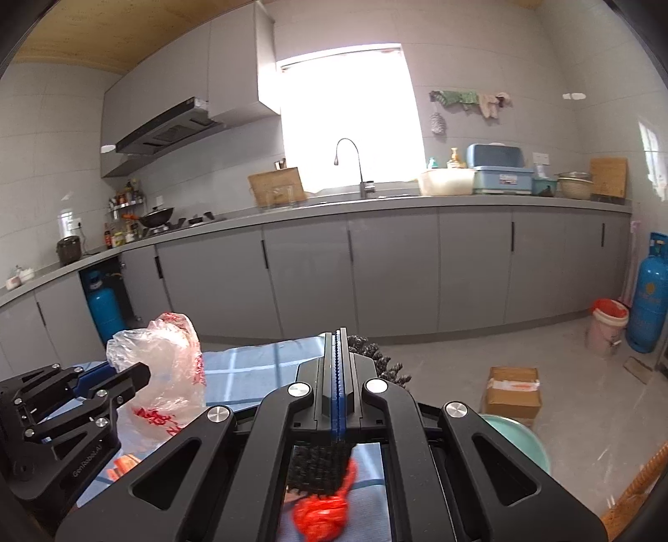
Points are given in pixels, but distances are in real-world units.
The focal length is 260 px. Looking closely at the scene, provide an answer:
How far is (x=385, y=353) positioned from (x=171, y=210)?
1.78 metres

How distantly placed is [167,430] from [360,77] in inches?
77.04

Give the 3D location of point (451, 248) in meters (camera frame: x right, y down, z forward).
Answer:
(0.564, -0.116, 1.115)

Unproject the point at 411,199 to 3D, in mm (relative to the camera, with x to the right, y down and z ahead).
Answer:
(358, -325, 1070)

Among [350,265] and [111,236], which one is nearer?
[350,265]

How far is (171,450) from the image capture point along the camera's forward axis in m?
0.05

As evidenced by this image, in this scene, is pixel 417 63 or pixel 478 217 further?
pixel 417 63

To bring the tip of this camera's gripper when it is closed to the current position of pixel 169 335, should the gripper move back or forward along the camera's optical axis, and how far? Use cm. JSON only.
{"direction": "forward", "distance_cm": 2.5}

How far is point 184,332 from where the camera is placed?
163 millimetres

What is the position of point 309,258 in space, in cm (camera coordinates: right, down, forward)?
(-10.2, -7.3, 124.3)

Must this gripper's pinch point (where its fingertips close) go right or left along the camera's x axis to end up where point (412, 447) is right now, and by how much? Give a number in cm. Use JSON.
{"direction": "right", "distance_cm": 1.9}

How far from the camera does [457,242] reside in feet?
3.61

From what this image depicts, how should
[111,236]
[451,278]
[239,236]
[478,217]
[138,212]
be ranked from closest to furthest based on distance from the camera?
1. [478,217]
2. [451,278]
3. [239,236]
4. [111,236]
5. [138,212]

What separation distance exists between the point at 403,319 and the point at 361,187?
0.81m

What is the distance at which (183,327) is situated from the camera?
16.7cm

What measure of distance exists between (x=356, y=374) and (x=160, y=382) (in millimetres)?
139

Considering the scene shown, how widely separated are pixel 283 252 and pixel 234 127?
1.17 m

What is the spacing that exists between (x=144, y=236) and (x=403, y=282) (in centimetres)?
184.3

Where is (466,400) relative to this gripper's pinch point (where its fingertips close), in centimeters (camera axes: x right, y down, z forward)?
(56.5, 49.4, 74.2)

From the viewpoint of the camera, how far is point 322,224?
1.18 meters

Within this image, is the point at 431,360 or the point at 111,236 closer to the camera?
the point at 431,360

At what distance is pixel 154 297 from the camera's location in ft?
4.91

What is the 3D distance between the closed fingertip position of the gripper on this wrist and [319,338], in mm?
497

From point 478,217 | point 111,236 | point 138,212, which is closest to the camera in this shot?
point 478,217

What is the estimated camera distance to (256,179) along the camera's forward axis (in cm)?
156.7

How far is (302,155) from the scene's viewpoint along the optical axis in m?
1.62

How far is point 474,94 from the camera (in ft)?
4.03
